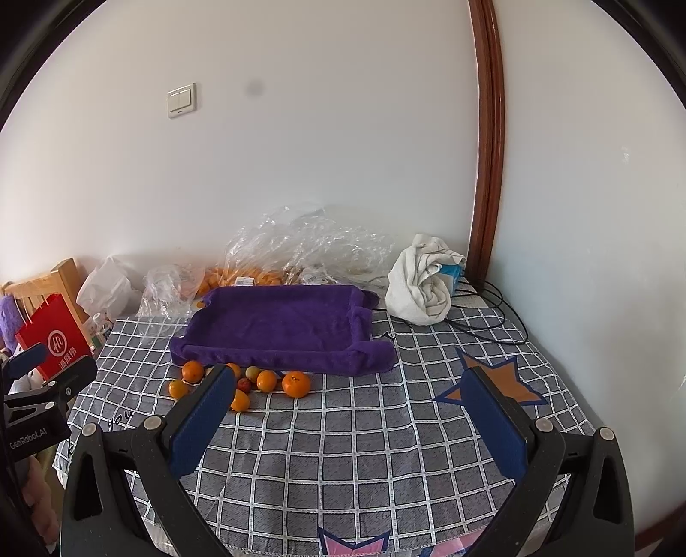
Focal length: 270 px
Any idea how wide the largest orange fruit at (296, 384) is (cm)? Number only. 4.3
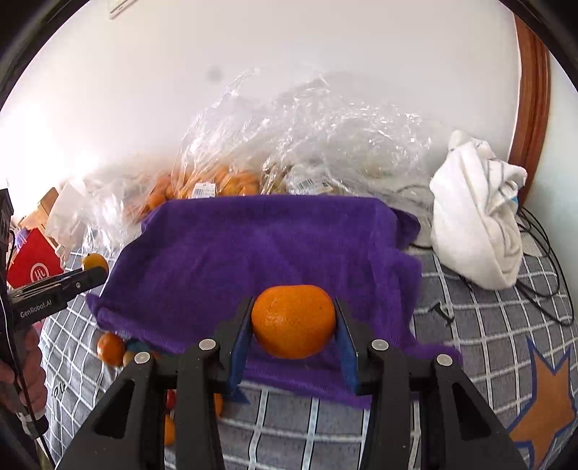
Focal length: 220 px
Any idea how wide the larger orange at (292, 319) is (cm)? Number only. 3.8
